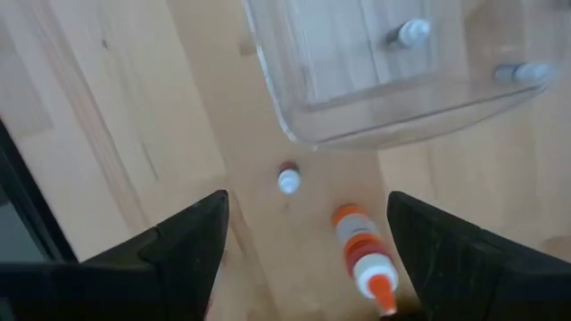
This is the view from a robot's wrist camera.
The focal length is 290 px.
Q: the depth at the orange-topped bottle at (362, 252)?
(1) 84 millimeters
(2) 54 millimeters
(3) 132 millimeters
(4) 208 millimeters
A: 4
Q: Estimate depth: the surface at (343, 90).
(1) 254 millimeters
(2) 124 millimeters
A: 1
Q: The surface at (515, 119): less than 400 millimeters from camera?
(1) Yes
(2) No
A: 1
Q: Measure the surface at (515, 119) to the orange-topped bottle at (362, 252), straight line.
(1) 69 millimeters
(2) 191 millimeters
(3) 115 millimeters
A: 2
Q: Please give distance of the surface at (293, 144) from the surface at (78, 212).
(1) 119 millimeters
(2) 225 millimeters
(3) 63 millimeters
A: 2
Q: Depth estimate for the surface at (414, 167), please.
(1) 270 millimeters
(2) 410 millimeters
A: 1
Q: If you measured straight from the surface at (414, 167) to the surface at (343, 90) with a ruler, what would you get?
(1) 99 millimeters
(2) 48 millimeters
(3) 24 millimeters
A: 1
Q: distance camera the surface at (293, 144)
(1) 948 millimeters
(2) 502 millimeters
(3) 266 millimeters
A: 3
